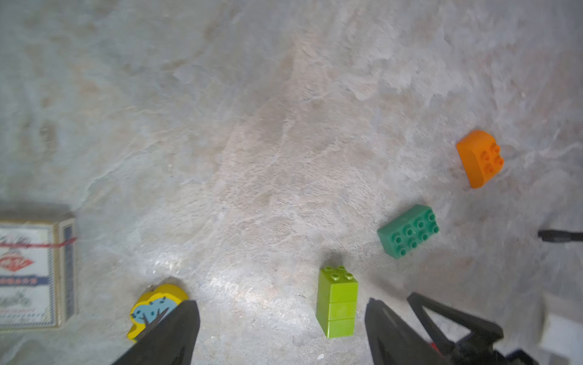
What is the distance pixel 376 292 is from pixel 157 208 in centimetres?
26.1

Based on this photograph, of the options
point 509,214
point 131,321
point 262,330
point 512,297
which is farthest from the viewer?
point 512,297

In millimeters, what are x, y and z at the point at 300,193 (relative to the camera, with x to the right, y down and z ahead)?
(17, 2, 214)

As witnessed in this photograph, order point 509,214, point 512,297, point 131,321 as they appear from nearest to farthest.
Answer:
point 131,321
point 509,214
point 512,297

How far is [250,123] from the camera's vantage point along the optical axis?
0.193 metres

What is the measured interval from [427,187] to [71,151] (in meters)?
0.359

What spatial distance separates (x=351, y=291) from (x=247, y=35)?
0.825 feet

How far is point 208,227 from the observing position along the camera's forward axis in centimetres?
19.7

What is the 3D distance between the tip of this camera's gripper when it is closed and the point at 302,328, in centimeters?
17.7

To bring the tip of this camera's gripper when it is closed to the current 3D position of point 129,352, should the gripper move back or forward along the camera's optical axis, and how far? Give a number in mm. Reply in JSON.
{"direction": "back", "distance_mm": 33}

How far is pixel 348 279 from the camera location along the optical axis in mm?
215

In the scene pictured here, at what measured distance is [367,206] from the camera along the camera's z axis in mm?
234

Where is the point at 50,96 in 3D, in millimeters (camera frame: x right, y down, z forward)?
(-180, -70, 158)

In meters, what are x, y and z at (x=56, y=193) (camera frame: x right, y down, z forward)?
(-0.189, 0.000, 0.169)

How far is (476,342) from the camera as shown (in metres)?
0.191

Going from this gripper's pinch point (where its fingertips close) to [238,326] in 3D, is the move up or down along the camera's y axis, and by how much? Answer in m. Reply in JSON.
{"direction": "down", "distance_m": 0.085}

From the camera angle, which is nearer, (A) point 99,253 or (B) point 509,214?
(A) point 99,253

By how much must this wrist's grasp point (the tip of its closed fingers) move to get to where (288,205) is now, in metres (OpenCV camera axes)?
(0.005, -0.037, 0.117)

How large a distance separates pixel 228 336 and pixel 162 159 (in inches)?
7.17

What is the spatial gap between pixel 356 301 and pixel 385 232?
7.8 cm

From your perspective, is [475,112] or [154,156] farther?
[475,112]

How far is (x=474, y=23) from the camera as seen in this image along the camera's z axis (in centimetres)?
22.9

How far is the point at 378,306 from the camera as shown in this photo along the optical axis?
86 millimetres

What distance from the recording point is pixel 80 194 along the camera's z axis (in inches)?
6.79

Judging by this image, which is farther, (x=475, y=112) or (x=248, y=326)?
(x=475, y=112)

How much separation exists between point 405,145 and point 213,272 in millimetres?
248

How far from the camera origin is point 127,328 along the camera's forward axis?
194mm
